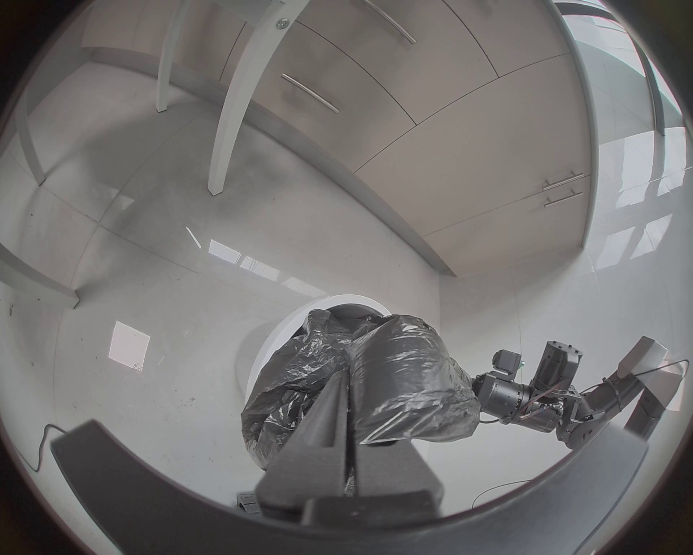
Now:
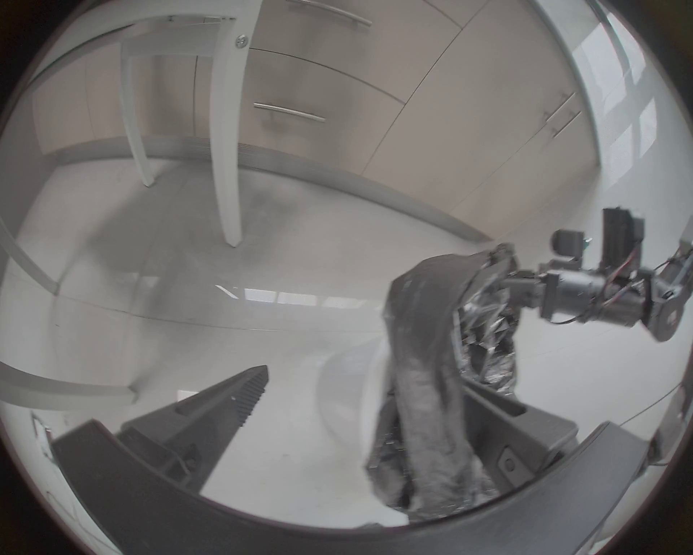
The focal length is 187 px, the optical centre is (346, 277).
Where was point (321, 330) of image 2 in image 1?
[263, 297]
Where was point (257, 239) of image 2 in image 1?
[236, 196]
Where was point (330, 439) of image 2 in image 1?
[241, 399]
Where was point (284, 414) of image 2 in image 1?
[205, 362]
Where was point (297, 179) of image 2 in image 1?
[297, 155]
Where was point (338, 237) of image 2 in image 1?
[312, 221]
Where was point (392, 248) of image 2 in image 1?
[358, 249]
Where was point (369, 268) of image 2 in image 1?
[329, 259]
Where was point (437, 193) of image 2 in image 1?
[418, 216]
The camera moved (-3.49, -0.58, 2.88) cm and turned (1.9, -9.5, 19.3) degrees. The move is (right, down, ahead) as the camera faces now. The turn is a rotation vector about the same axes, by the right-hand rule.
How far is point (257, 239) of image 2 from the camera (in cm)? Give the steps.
Match in image 1: (236, 196)
Lens distortion: too large to triangulate
Depth by eye ≈ 39.4 cm
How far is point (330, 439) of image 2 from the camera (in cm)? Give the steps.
Match in image 1: (241, 399)
Lens distortion: too large to triangulate
Depth by eye ≈ 27.9 cm
